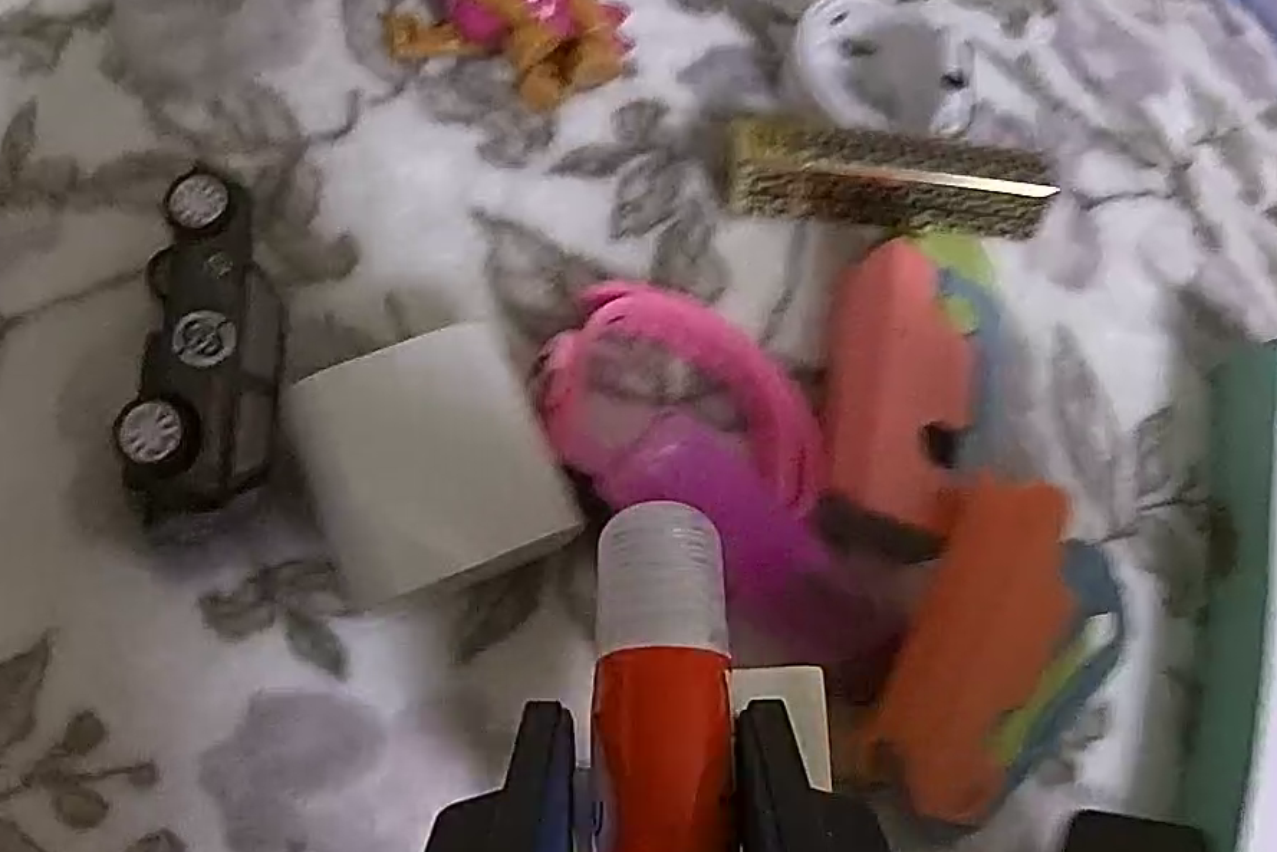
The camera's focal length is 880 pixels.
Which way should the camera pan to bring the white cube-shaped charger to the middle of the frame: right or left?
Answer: Left.
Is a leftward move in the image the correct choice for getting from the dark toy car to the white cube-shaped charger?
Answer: No.
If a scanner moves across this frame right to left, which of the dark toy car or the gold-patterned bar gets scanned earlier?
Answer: The gold-patterned bar.
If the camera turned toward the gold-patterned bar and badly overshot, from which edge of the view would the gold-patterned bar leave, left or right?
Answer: Left.
